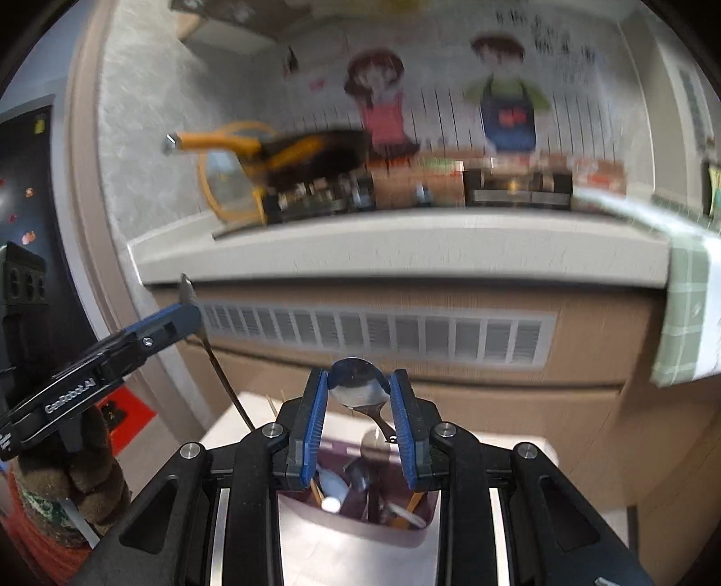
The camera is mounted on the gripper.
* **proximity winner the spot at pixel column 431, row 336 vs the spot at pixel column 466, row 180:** the spot at pixel column 431, row 336
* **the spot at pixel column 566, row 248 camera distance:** 20.5 cm
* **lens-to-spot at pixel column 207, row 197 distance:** 64.7 cm
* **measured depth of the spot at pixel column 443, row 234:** 24.8 cm
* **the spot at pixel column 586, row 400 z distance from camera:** 28.2 cm
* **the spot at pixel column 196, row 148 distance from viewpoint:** 32.4 cm
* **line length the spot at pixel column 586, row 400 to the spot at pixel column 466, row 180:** 41.6 cm
